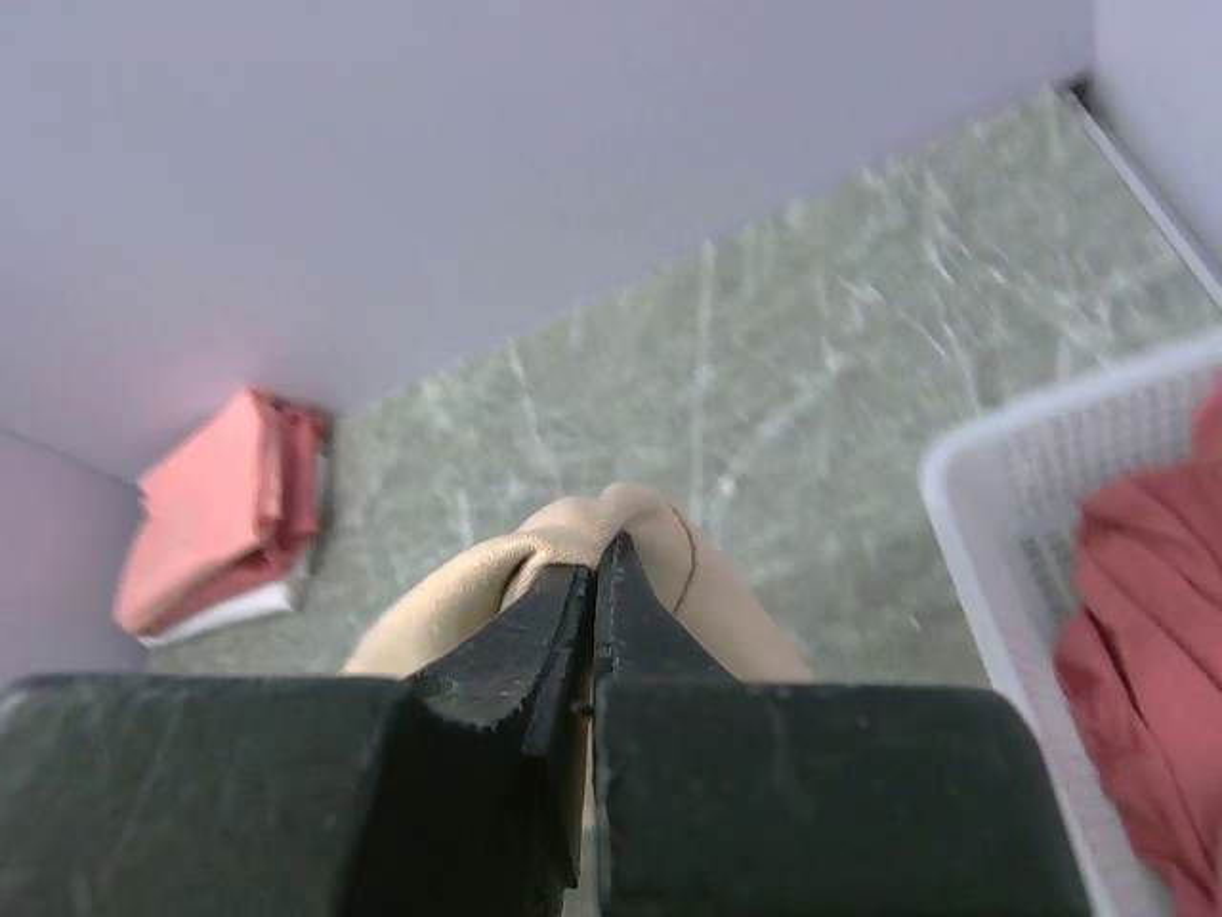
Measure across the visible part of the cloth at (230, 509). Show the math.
Actual size ≈ 29.9 cm
Endpoints: (115, 607), (325, 430)
Apparent size = √((325 - 115)² + (607 - 430)²) = 275 px
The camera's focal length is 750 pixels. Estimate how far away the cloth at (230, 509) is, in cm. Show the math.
Distance = focal length · actual size / apparent size = 750 · 29.9 / 275 = 81.5 cm
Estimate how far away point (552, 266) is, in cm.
76.0
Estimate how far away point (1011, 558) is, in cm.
48.5
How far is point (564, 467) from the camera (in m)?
0.716
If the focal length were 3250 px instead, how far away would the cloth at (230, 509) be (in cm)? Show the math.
Distance = focal length · actual size / apparent size = 3250 · 29.9 / 275 = 353.4 cm
